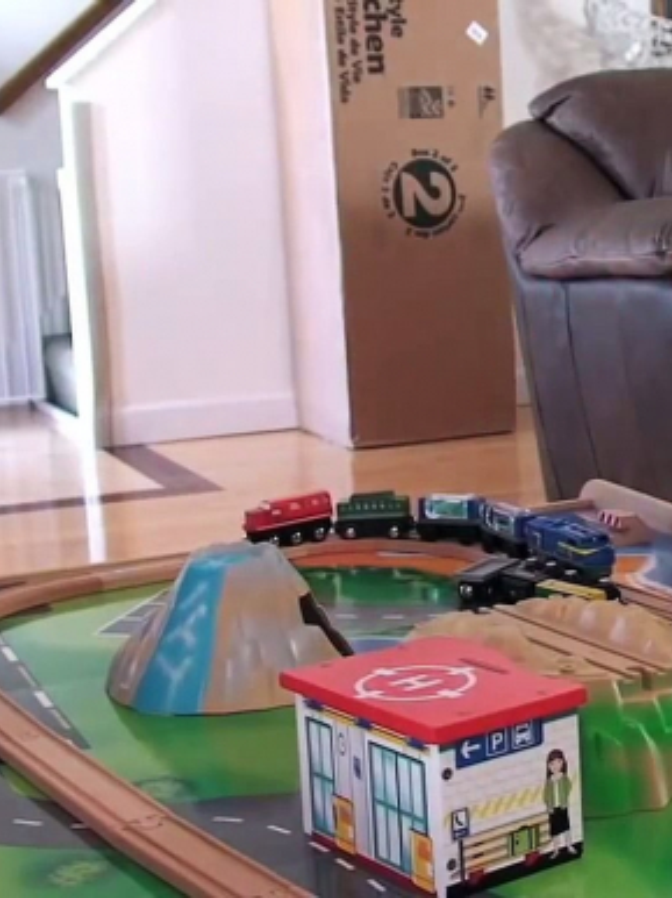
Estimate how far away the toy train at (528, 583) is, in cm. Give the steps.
Edge pixels: (456, 589), (611, 578)
Real span ≈ 11.1 cm
Span in pixels = √((611 − 456)² + (589 − 578)²) = 155 px
Focal length ≈ 1720 px
Depth = focal length × real span / span in pixels = 1720 × 11.1 / 155 = 123.2 cm
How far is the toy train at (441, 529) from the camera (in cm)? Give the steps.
Edge pixels: (246, 510), (613, 554)
Real span ≈ 31.2 cm
Span in pixels = √((613 − 246)² + (554 − 510)²) = 370 px
Depth = focal length × real span / span in pixels = 1720 × 31.2 / 370 = 145.0 cm
